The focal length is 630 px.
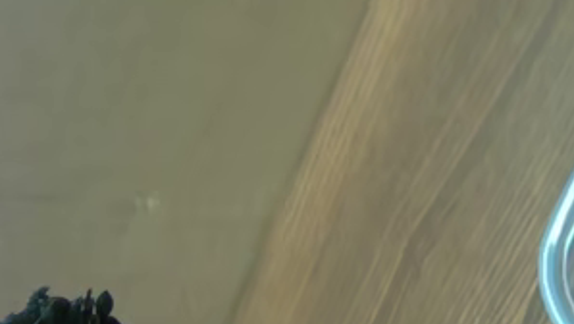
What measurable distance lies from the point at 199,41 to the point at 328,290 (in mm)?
217

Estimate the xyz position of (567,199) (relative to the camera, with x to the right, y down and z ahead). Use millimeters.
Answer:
(123, 17, 260)

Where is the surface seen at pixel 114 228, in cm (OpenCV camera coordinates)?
(-12.9, 5.0, 52.5)

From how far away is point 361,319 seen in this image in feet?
1.560

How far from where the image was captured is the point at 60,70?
0.440 metres

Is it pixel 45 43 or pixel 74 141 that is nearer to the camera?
pixel 45 43

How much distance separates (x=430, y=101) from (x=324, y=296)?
0.182 meters

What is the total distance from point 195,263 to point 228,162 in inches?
4.00

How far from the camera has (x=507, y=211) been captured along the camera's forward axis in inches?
14.64

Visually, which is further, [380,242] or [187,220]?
[187,220]

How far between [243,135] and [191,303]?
0.173 m

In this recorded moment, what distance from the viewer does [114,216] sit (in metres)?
0.520

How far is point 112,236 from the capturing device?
20.78 inches

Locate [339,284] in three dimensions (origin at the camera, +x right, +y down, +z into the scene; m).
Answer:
(0.044, 0.095, 0.499)

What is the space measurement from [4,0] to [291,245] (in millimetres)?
288

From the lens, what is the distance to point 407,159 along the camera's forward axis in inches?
17.73

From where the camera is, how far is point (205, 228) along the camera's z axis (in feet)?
1.850

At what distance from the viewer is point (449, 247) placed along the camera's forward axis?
1.342ft

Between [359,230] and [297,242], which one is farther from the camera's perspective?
[297,242]

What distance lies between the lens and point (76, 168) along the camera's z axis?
0.484 m

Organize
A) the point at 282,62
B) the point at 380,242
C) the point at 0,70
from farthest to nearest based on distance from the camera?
the point at 282,62
the point at 380,242
the point at 0,70

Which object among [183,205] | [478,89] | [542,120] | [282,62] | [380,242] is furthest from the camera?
[183,205]

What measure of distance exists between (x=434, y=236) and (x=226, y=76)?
0.199 metres
